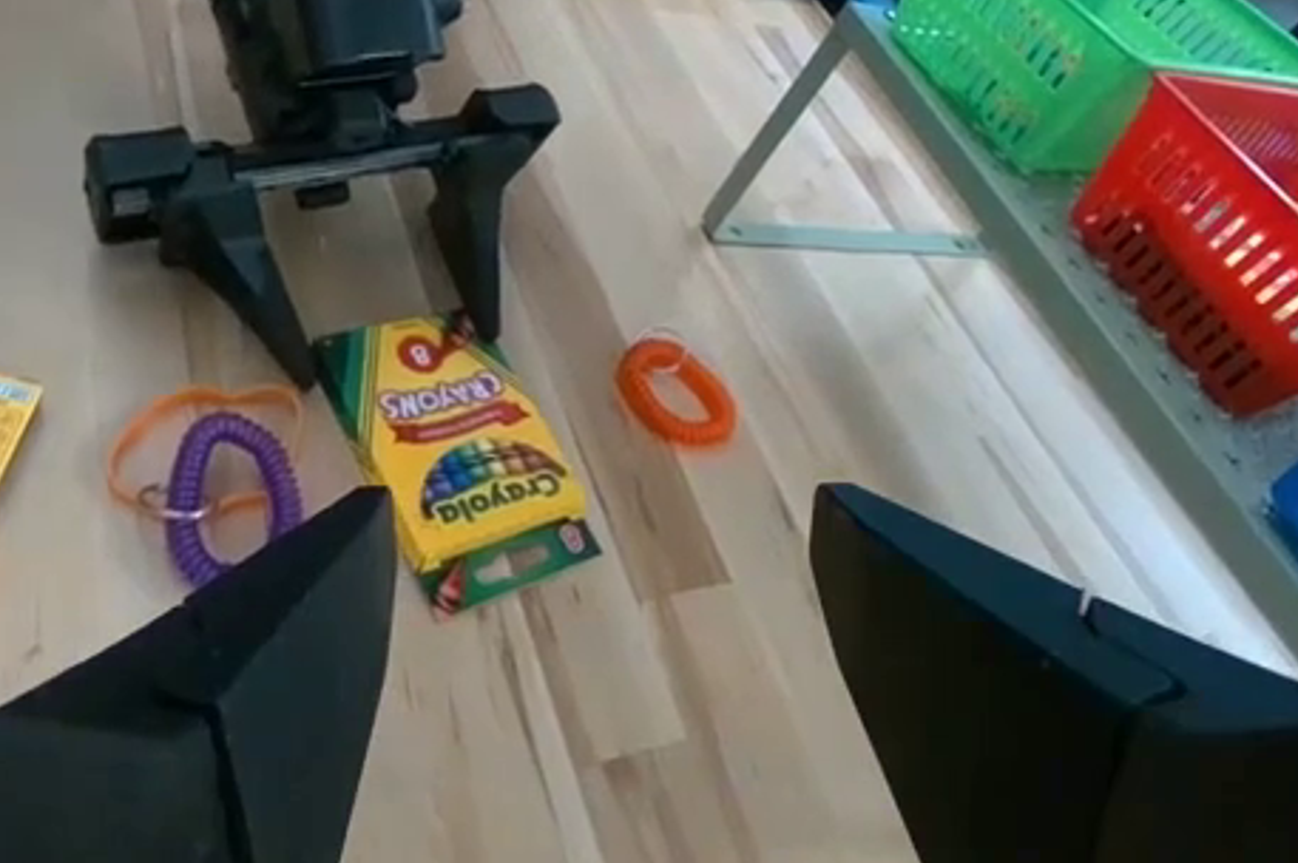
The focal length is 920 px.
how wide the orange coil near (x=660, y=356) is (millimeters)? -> 55 millimeters
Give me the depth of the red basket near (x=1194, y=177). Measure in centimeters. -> 28.1 centimeters
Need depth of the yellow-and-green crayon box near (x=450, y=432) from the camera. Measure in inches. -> 13.2 inches
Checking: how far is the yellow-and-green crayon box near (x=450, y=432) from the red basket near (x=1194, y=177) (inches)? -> 10.0 inches
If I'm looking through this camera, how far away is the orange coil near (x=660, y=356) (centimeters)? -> 40.4 centimeters
